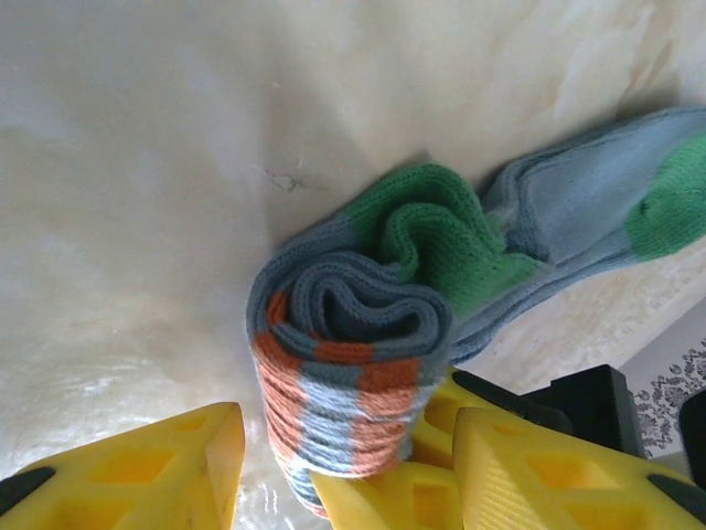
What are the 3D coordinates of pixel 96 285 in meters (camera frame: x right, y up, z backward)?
(-0.043, -0.003, -0.074)

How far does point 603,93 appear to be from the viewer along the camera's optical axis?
120 mm

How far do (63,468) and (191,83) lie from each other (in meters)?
0.06

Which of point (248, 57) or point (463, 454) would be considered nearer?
point (248, 57)

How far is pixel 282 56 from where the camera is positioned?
0.07m

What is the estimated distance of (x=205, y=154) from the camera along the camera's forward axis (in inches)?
2.73

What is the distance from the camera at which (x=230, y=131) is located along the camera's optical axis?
0.227ft

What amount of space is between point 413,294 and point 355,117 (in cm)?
3.7

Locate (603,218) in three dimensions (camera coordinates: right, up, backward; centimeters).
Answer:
(8.7, 1.7, -14.6)

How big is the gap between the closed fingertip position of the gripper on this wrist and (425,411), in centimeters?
4.0

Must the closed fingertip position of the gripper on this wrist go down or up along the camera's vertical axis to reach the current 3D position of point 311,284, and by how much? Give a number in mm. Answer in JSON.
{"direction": "up", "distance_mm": 31}

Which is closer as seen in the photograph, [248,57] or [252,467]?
[248,57]

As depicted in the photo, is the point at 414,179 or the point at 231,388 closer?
the point at 414,179

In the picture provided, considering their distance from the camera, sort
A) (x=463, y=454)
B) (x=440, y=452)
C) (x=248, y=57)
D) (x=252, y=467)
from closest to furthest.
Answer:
(x=248, y=57) → (x=463, y=454) → (x=440, y=452) → (x=252, y=467)

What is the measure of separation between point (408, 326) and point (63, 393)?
7.1 cm

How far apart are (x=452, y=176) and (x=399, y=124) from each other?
17 mm

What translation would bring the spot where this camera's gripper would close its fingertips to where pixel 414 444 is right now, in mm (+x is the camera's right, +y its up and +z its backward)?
(17, -13, -22)

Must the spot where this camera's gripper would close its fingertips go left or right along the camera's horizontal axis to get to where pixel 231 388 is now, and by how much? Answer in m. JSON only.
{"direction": "left", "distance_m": 0.032}

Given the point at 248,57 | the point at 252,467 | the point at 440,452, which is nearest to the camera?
the point at 248,57

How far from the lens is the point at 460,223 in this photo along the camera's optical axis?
9.4cm

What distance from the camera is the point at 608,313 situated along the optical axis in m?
0.32

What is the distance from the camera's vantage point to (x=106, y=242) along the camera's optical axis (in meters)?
0.07

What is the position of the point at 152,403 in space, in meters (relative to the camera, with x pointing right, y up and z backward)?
(-0.046, -0.032, -0.104)

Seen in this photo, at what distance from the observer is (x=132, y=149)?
0.06 m

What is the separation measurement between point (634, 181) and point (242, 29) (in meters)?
0.14

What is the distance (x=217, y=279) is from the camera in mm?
89

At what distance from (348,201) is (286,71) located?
0.107 ft
